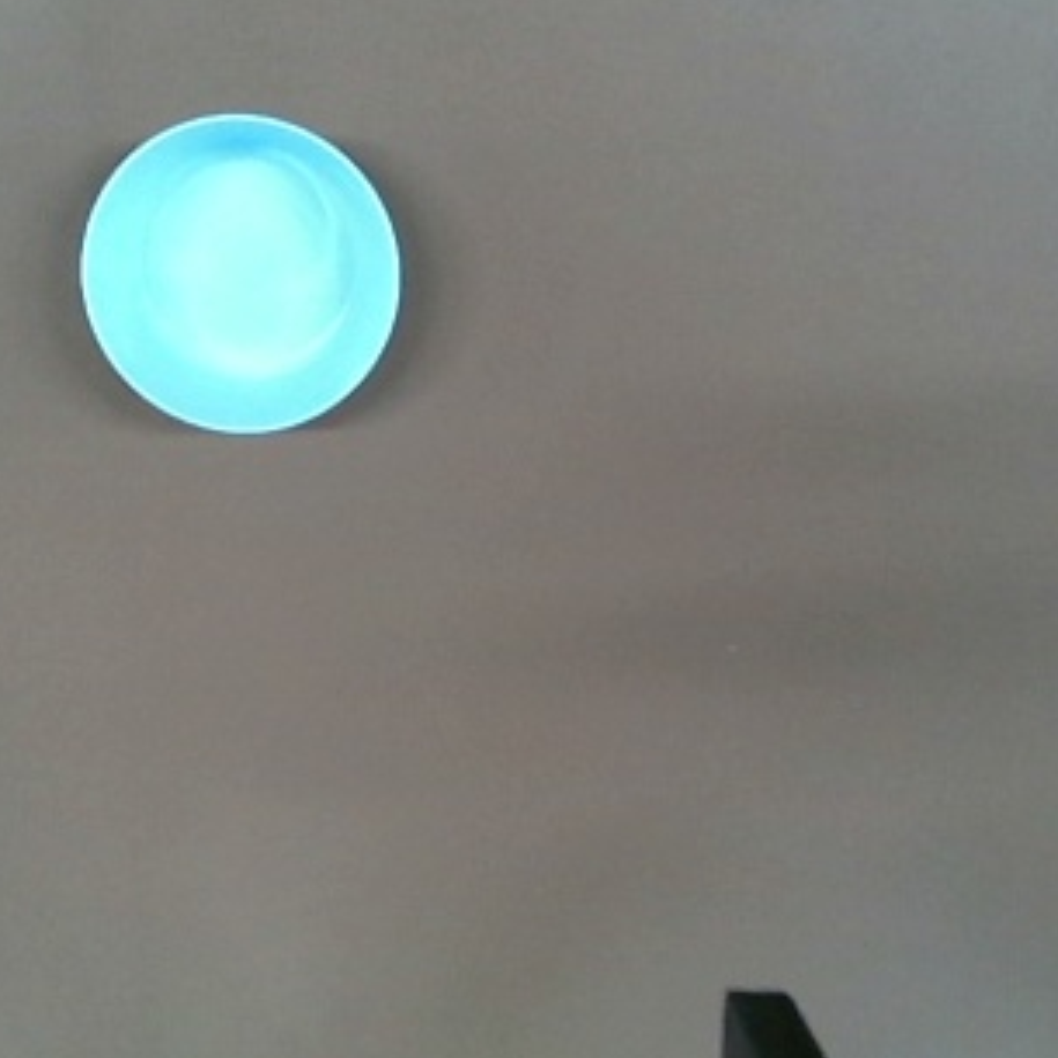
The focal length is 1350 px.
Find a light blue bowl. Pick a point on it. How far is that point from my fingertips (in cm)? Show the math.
Where the fingertips would meet: pixel (340, 1021), depth: about 16.4 cm
Light blue bowl: pixel (237, 251), depth: about 54.5 cm
Forward = object depth - fingertip depth = 54.5 - 16.4 = 38.1 cm
Right of the fingertips: about -6.7 cm
Down from the fingertips: about -17.4 cm
Straight-line distance = sqrt(forward^2 + right^2 + down^2) = sqrt(38.1^2 + (-6.7)^2 + (-17.4)^2) = 42.4 cm
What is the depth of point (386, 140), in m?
0.536
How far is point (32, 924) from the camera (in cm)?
63.3
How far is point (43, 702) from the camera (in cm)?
59.9
